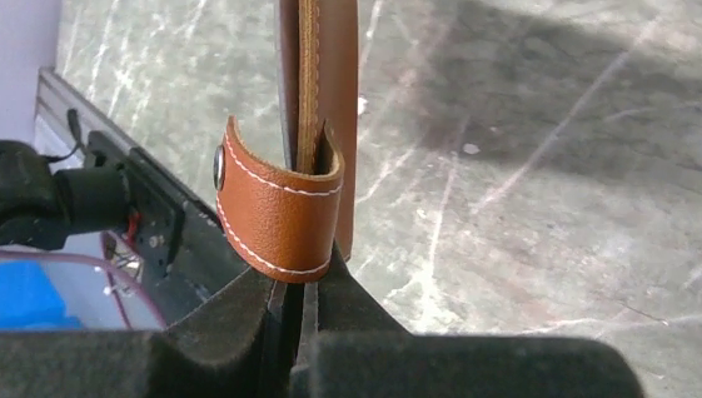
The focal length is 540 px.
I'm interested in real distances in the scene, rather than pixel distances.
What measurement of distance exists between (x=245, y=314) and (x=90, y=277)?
1.995 ft

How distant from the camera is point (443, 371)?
0.107ft

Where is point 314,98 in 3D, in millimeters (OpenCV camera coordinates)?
(-7, -20, 108)

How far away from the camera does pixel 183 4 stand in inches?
17.42

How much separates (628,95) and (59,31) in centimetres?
65.6

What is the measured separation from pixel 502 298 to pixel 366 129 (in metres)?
0.119

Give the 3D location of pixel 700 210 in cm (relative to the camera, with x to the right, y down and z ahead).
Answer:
(13.0, 0.4, 20.8)

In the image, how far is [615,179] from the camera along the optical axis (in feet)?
0.747

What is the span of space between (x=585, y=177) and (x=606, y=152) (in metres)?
0.014

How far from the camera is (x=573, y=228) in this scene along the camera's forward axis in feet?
0.791

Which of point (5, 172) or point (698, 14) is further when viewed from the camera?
point (5, 172)

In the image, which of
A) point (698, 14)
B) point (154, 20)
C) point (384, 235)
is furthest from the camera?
point (154, 20)

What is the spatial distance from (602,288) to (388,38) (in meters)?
0.166

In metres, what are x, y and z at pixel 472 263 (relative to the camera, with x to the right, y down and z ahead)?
(0.061, 0.032, 0.278)

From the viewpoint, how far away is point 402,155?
0.301 metres

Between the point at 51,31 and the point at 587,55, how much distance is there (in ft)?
2.239

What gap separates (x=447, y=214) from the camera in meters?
0.284

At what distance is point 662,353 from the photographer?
0.222m

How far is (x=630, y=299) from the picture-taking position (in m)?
0.229

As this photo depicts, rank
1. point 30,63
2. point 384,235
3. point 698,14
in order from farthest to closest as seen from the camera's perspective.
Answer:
point 30,63 → point 384,235 → point 698,14

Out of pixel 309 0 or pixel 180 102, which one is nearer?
pixel 309 0

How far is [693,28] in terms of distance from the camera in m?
0.202

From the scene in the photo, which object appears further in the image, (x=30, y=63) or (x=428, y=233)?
(x=30, y=63)
